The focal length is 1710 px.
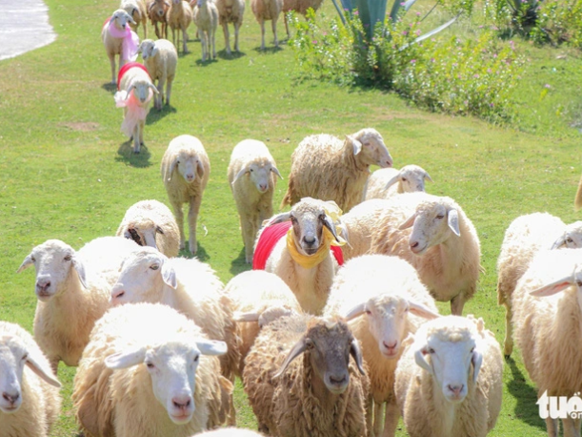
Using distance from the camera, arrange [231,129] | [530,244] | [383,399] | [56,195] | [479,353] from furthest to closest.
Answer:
[231,129], [56,195], [530,244], [383,399], [479,353]

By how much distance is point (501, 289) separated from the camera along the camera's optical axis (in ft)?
50.3

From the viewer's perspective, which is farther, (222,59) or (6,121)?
(222,59)

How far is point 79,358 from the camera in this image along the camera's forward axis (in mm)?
13339

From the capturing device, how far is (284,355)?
11173mm

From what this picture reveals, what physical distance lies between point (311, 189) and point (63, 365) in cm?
658

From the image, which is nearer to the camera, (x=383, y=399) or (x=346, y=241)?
(x=383, y=399)

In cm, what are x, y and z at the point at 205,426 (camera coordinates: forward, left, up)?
(1022, 51, -124)

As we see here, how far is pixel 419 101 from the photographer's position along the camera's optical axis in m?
34.8

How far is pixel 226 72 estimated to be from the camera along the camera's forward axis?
128 ft

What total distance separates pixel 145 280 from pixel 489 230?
9.96m

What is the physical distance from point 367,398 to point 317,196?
31.5ft

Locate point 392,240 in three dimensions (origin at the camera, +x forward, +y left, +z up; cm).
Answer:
(1578, -94, -21)

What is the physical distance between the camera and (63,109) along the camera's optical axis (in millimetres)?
33268

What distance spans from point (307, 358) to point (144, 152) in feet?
60.8

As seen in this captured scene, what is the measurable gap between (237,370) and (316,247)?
1.76m

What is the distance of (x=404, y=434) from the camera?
12999 millimetres

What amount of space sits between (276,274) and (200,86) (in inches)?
881

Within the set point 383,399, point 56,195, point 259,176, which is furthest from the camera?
point 56,195

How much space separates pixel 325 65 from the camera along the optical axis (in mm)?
37932

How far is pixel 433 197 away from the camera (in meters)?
15.5

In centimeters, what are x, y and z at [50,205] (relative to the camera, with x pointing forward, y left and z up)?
(2365, 332, 18)

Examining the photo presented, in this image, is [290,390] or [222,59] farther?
[222,59]
